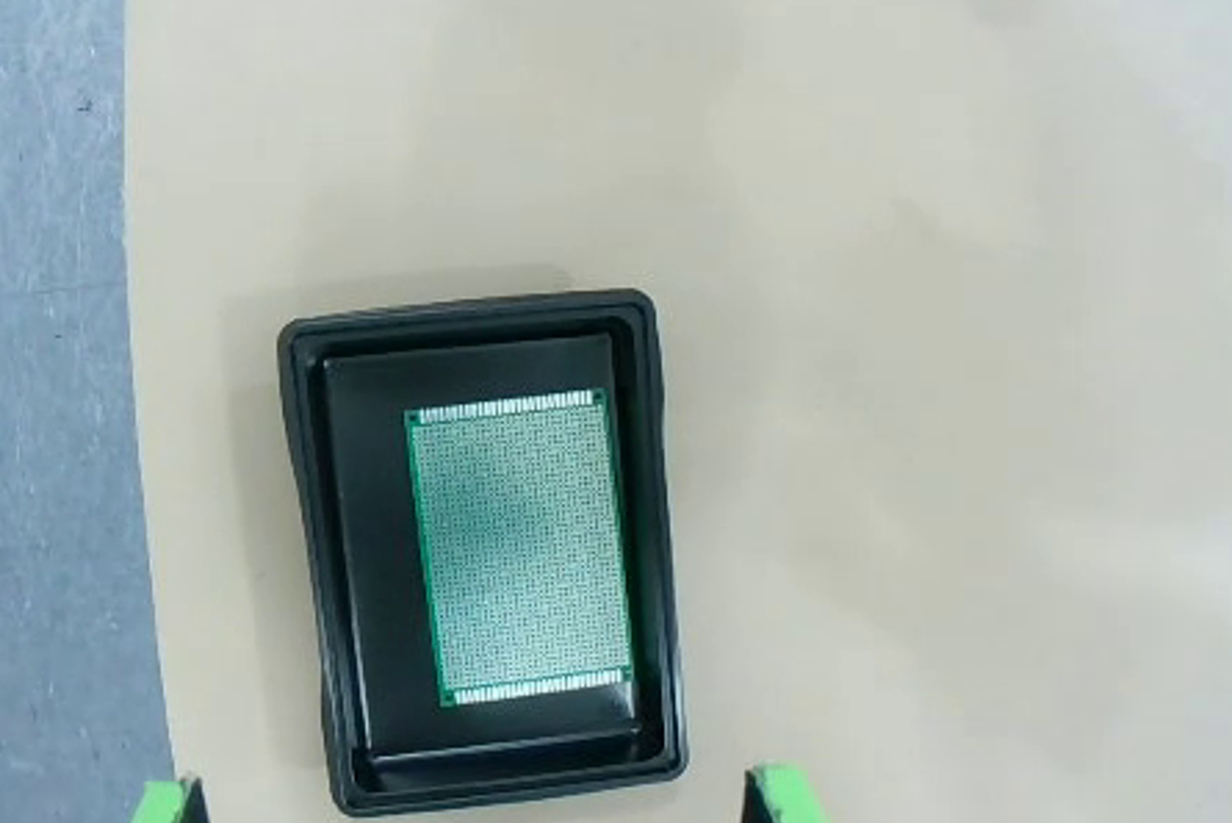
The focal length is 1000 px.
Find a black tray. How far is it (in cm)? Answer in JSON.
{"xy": [375, 375], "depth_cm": 38.4}
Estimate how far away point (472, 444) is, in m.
0.390
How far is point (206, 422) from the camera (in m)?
0.384
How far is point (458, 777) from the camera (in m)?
0.381
